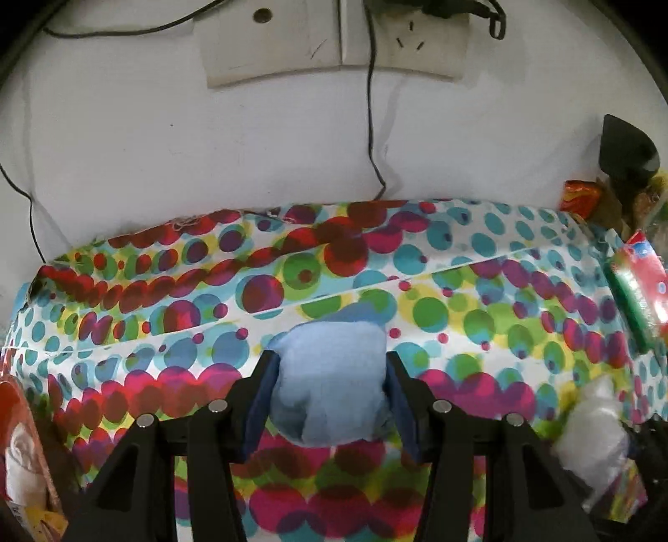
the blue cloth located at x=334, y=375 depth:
10.0 cm
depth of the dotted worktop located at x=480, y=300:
15.2 cm
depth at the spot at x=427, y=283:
16.1 cm
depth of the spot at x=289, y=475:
10.1 cm
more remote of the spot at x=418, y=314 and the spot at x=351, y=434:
the spot at x=418, y=314
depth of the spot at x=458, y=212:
19.3 cm
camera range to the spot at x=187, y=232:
19.3 cm
